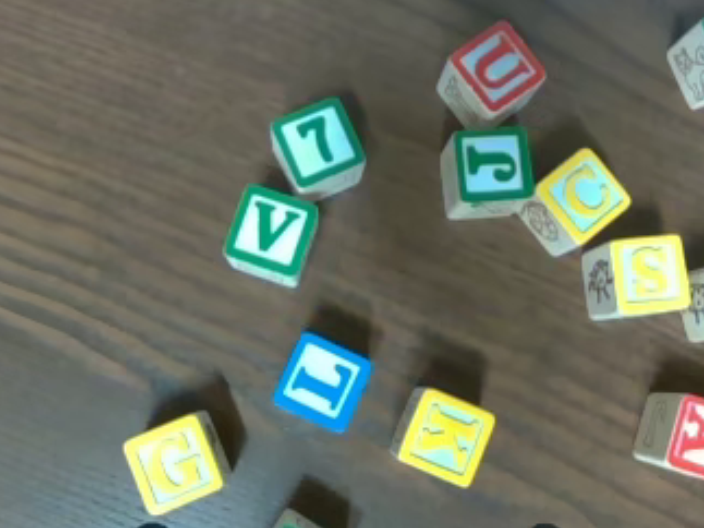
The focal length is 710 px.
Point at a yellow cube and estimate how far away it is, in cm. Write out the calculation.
Location: (177, 463)
Endpoints: (136, 480), (219, 446)
Span in pixels = sqrt((219 - 136)**2 + (480 - 446)**2) = 90 px
Real span ~ 3.3 cm
Distance from the camera = focal length * real span / span in pixels = 710 * 3.3 / 90 = 26.0 cm
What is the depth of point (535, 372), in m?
0.307
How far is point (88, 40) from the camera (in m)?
0.311
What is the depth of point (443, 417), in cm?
27.3
